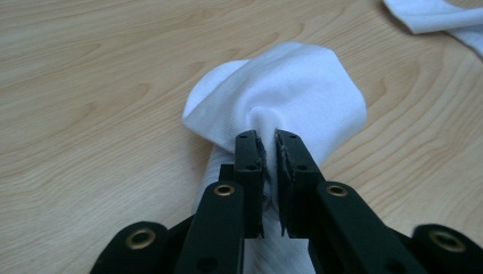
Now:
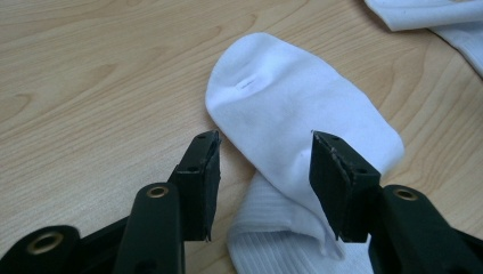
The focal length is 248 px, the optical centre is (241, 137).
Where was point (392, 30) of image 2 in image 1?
[414, 32]
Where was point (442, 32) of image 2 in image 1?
[457, 34]
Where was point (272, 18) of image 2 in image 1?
[316, 26]
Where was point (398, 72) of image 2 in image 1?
[421, 66]
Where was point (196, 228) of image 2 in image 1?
on the gripper
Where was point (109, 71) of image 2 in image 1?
[200, 67]
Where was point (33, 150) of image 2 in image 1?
[158, 122]
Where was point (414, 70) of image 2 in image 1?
[434, 64]
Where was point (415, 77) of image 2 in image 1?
[436, 69]
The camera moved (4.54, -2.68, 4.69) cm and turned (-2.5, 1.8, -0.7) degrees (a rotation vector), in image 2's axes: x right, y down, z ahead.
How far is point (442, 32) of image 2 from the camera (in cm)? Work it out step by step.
In image 1: (457, 34)
Lens distortion: small
Without the rotation = (457, 34) rotated by (2.5, -1.8, 0.7) degrees = (449, 27)
Disparity in x = 449 - 442 = 7 px, too small to triangulate
Depth: about 21.8 cm
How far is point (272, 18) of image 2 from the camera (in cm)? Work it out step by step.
In image 1: (316, 26)
Lens distortion: small
Without the rotation = (316, 26) rotated by (2.5, -1.8, 0.7) degrees = (310, 15)
Disparity in x = 310 - 272 = 38 px
Pixels from centre = 310 - 241 = 69 px
Depth = (focal length * move right - pixels from centre * move ahead) / disparity = (248 * 4.54 - 69 * 4.69) / 38 = (1125.92 - 323.61) / 38 = 802.31 / 38 = 21.1 cm
